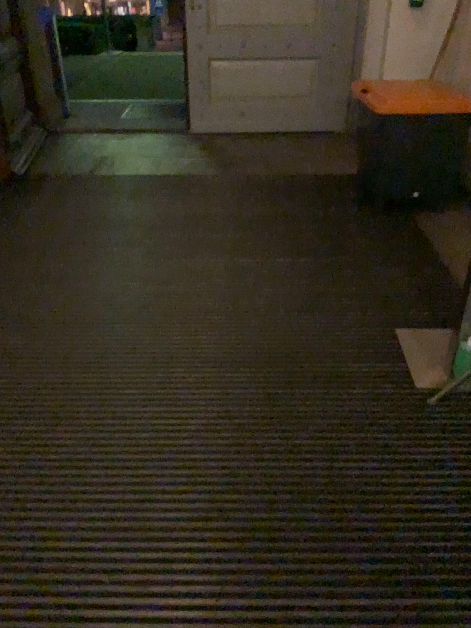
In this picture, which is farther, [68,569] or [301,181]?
[301,181]

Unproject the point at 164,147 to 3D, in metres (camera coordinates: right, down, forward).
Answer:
(-0.66, -1.49, 4.91)

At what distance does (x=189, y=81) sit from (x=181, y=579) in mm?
4548

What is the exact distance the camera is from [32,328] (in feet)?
7.97

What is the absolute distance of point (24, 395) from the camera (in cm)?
204

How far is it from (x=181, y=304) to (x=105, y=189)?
1.82 meters

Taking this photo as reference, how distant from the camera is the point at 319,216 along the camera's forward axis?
3537 mm

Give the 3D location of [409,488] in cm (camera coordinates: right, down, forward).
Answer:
(55, 57, 165)

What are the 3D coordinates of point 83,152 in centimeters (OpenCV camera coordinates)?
(-139, -143, 484)

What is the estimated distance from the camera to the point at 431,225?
3.32 meters

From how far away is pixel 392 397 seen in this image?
2.01 m

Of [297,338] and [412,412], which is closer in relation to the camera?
[412,412]

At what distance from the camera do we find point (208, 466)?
173 cm

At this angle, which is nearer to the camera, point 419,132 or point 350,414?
point 350,414

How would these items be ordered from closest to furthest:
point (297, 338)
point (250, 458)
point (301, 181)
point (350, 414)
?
point (250, 458)
point (350, 414)
point (297, 338)
point (301, 181)

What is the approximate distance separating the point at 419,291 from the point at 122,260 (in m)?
1.62

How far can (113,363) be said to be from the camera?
2.20 m

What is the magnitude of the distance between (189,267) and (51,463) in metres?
1.44

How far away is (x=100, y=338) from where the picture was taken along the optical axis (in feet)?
7.72

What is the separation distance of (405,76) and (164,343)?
3.18m

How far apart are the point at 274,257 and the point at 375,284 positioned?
1.97 feet

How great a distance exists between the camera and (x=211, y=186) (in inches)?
158

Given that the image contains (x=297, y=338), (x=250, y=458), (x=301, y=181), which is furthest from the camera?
(x=301, y=181)
